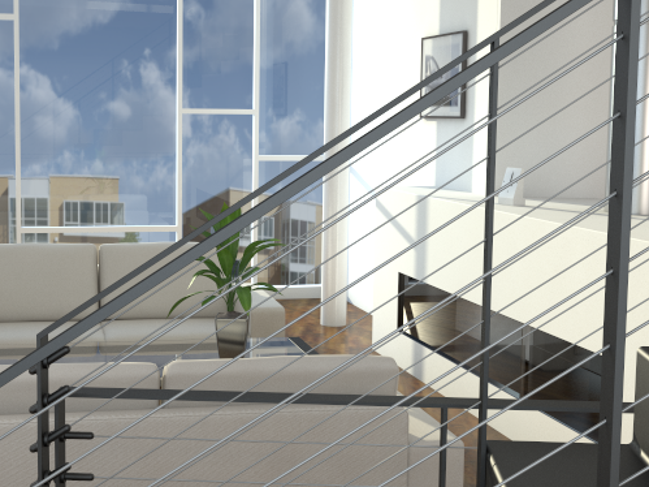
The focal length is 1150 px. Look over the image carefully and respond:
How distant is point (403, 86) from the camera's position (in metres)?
6.40

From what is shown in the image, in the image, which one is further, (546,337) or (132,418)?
(546,337)

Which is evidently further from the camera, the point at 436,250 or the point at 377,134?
the point at 436,250

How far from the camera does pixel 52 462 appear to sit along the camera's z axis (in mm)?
2814

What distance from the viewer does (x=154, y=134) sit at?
7259 millimetres

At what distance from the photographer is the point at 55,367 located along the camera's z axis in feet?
9.42

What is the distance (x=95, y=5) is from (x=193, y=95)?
820 mm

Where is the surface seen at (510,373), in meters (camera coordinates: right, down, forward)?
(0.70, 0.49, 4.42)

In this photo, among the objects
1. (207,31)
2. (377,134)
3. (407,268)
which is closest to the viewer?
(377,134)

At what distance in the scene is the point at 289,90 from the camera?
24.5ft

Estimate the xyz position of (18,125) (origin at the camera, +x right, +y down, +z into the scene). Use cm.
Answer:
(-188, -73, 700)

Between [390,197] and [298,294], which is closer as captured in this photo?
[390,197]

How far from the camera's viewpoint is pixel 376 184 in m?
6.89

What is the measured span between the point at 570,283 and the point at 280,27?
3.97 metres

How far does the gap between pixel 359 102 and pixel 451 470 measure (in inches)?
172

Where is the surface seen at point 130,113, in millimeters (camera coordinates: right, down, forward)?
(-1222, -816, 7207)

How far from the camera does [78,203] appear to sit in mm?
7183

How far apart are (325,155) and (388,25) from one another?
84 cm

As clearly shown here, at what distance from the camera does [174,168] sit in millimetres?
7320

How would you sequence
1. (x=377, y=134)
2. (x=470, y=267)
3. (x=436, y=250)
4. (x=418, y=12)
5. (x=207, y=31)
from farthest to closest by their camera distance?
(x=207, y=31) > (x=418, y=12) > (x=436, y=250) > (x=470, y=267) > (x=377, y=134)

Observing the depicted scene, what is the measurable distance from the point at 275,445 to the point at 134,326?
7.81 ft

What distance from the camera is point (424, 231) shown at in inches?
206

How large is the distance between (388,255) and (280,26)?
230 cm
